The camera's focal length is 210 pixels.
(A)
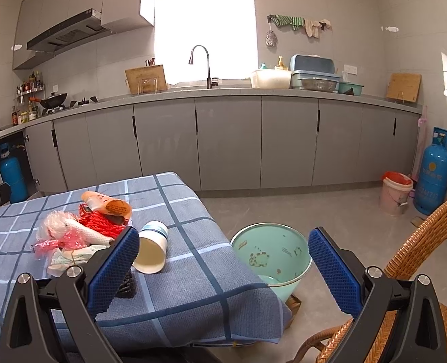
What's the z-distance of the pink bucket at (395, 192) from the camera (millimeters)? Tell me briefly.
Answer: 1067mm or so.
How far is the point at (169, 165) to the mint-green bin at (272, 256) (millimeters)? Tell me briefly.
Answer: Just about 1016mm.
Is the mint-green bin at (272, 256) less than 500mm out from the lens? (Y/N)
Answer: N.
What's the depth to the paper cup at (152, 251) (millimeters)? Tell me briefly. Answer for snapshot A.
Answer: About 307mm.
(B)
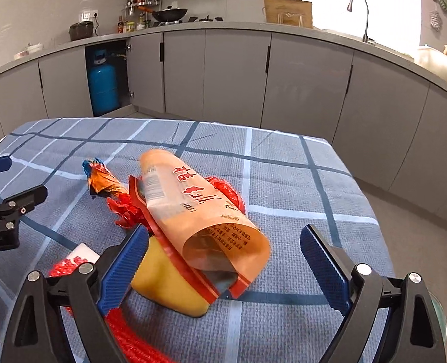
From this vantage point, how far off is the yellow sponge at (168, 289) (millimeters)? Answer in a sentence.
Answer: It's 131mm away.
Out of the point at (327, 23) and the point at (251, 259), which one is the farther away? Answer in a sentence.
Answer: I think the point at (327, 23).
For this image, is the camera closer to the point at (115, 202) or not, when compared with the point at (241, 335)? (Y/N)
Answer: N.
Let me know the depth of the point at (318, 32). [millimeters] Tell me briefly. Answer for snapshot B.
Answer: 713mm from the camera.
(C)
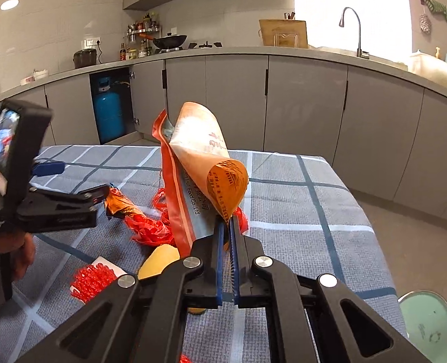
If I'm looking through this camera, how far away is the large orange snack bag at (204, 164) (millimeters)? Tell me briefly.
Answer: Approximately 107mm.
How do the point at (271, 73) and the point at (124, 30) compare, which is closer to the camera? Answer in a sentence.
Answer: The point at (271, 73) is nearer the lens.
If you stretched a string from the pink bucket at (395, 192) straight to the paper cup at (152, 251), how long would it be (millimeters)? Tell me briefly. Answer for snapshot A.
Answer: Best guess: 1497mm.
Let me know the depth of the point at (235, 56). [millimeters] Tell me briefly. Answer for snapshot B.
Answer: Around 1023mm.
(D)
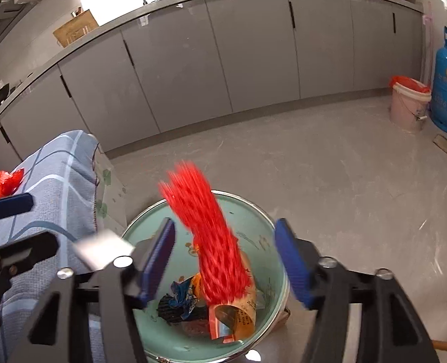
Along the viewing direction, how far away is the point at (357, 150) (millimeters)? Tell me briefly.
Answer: 807mm, roughly.
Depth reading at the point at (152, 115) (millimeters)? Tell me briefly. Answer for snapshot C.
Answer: Estimated at 1657mm.
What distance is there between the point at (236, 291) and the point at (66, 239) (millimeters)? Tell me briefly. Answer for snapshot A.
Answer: ~308mm
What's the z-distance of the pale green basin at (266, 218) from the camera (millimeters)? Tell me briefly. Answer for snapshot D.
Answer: Approximately 230mm.
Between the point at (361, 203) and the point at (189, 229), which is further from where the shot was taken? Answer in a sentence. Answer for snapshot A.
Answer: That would be the point at (361, 203).
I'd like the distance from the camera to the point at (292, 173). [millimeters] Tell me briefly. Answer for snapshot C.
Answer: Roughly 365mm.
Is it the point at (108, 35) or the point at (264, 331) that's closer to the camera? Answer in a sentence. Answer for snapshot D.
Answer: The point at (264, 331) is closer to the camera.
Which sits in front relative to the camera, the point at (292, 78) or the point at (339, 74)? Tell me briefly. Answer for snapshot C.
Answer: Should be the point at (339, 74).
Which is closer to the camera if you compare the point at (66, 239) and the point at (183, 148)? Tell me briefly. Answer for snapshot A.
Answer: Closer: the point at (66, 239)
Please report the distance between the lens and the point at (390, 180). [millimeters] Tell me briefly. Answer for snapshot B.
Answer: 876mm.
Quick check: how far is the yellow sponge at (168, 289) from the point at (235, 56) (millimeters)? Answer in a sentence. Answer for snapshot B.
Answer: The distance is about 1189mm.
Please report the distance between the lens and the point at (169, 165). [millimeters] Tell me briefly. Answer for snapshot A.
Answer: Close to 1421mm.
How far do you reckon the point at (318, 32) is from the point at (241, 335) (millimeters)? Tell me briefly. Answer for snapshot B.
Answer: About 1088mm apart.
